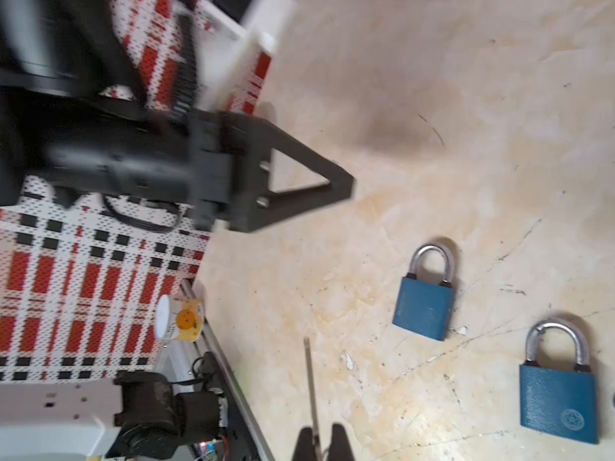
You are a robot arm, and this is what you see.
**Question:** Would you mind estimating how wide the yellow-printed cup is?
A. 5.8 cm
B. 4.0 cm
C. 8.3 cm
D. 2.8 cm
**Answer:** C. 8.3 cm

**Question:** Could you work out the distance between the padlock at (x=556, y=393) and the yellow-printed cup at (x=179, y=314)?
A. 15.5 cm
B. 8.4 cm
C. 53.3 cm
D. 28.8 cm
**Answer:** C. 53.3 cm

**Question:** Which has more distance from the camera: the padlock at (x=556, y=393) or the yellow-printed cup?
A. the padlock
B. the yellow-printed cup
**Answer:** B. the yellow-printed cup

